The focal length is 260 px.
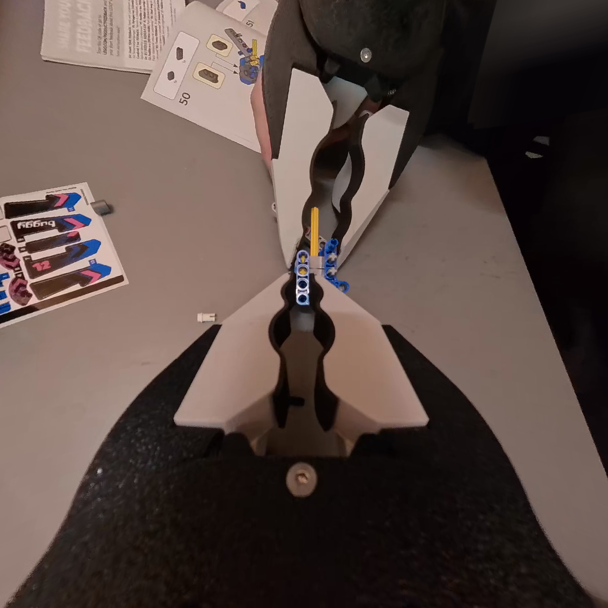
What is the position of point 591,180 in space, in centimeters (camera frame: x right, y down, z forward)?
(22.7, -9.7, 20.2)

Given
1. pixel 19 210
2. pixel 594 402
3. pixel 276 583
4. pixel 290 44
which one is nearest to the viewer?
pixel 276 583

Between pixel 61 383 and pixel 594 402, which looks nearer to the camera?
pixel 61 383

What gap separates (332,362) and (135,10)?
1.123 ft

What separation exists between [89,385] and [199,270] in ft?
0.28

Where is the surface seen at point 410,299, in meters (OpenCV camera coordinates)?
(0.082, -0.004, 0.196)

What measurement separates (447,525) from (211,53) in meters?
0.31

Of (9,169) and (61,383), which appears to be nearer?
(61,383)

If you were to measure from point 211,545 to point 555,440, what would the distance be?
0.811 ft

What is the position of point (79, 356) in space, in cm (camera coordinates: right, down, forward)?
(-12.0, 2.8, 13.6)

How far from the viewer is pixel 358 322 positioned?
0.10 meters

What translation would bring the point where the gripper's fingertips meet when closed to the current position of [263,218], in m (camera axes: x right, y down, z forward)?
(-0.030, -0.049, 0.037)

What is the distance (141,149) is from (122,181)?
0.105 ft

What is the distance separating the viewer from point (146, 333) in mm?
147

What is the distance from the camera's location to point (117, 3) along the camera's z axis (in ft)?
0.71

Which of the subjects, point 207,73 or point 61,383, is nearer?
point 61,383

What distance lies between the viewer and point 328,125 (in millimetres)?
137

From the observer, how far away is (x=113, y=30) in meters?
0.21

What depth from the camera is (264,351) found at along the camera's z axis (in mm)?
85

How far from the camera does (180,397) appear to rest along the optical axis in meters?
0.07

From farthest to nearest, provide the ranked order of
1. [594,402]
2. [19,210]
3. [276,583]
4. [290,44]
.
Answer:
[594,402] → [19,210] → [290,44] → [276,583]

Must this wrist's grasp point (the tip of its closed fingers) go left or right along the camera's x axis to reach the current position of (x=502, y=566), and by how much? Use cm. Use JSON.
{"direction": "right", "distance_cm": 3.1}

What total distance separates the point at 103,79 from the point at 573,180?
38.6cm

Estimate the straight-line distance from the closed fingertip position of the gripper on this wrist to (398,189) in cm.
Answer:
14.7

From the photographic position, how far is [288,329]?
4.60 inches

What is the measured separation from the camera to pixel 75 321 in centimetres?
14.1

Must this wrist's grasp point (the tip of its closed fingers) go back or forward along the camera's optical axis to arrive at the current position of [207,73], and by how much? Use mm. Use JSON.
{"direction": "forward", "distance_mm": 54}
